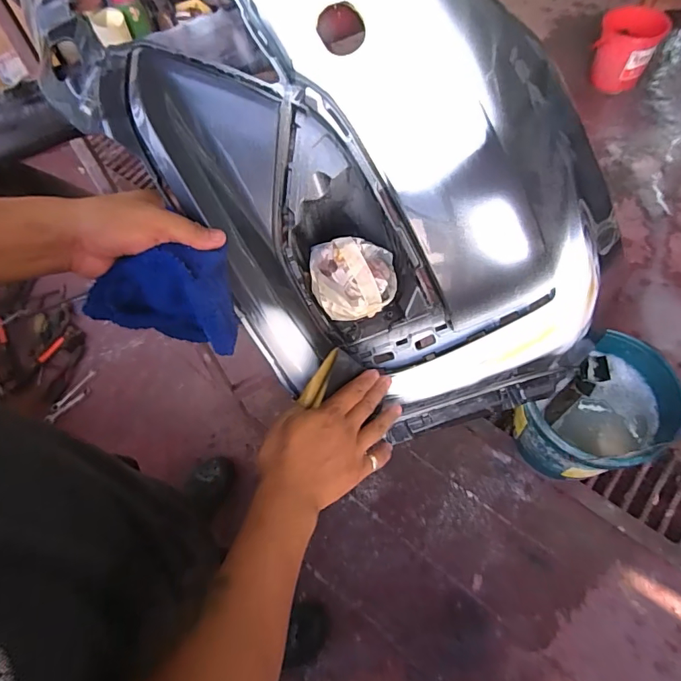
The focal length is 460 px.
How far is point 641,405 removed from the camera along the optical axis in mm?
1040

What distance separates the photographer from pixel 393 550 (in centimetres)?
115.7

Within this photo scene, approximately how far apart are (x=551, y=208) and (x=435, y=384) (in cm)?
32.9

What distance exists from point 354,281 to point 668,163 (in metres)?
2.00

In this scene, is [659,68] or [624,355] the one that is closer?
[624,355]

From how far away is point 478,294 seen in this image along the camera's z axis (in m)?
0.52

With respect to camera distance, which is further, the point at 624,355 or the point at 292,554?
the point at 624,355

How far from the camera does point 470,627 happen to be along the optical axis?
41.44 inches

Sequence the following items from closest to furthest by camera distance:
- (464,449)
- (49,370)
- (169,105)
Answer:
(169,105)
(464,449)
(49,370)

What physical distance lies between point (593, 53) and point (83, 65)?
230.9cm

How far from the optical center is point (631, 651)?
993mm

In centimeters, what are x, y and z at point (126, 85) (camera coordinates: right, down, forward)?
(-19.9, -23.7, 44.8)

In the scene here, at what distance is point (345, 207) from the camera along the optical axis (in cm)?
52.5

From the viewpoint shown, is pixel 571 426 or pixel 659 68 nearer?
pixel 571 426

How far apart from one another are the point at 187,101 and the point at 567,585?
1274 mm

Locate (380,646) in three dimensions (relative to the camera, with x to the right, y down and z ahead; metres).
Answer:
(0.099, 0.740, 1.062)

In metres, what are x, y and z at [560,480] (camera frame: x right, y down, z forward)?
(0.597, 0.380, 1.196)

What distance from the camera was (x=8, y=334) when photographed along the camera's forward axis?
1692mm

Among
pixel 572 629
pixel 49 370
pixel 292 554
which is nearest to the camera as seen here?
pixel 292 554

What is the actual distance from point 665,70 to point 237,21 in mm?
2452

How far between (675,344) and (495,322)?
45.69 inches

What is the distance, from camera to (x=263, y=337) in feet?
1.58

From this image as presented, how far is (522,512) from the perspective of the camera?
1.17m
